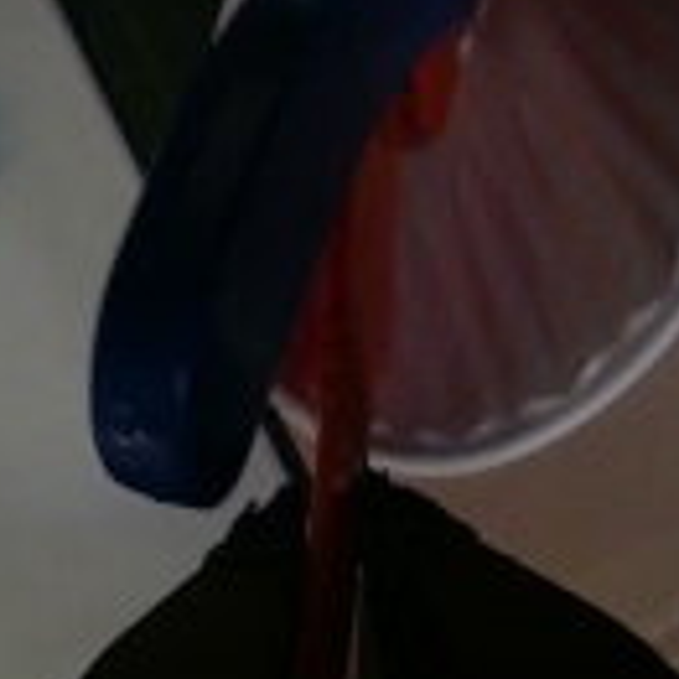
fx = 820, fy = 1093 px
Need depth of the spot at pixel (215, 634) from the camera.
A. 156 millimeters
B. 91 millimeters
B. 91 millimeters
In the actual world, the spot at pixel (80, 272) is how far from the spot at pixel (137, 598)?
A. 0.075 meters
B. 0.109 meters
B. 0.109 meters
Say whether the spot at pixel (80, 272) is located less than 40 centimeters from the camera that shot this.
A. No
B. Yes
B. Yes
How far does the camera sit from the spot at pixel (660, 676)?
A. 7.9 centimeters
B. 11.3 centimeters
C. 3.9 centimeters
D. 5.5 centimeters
A. 7.9 centimeters
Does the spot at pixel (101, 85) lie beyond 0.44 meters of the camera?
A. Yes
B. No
B. No
